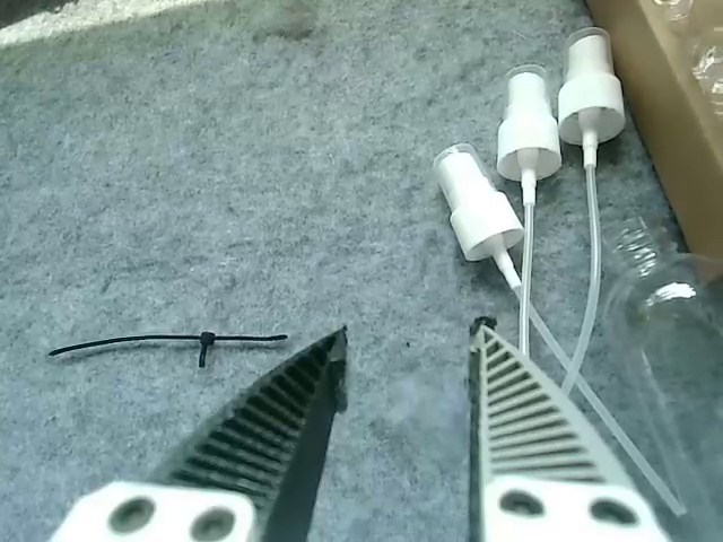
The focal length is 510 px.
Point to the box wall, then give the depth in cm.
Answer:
[667, 103], 16.7 cm

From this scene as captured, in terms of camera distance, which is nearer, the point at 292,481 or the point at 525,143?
the point at 292,481

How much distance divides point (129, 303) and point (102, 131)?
99 mm

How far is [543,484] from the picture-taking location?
0.251 ft

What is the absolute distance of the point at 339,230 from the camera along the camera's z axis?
0.213 metres

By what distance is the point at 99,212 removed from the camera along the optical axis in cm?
24.8

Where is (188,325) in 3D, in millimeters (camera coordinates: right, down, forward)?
(-73, 23, 217)

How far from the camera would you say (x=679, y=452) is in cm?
16.0

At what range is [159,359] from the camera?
0.705ft

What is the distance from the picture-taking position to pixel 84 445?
211 millimetres

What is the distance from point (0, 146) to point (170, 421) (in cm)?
19.2

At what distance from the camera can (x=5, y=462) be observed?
21.8 cm

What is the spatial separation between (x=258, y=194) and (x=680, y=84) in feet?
0.534

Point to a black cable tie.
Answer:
(207, 339)

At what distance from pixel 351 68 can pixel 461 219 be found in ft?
0.334

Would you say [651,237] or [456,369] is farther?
[456,369]

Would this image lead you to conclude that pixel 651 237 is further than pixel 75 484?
No

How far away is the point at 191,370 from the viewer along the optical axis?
0.210 metres

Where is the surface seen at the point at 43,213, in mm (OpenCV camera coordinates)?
(-159, -28, 257)
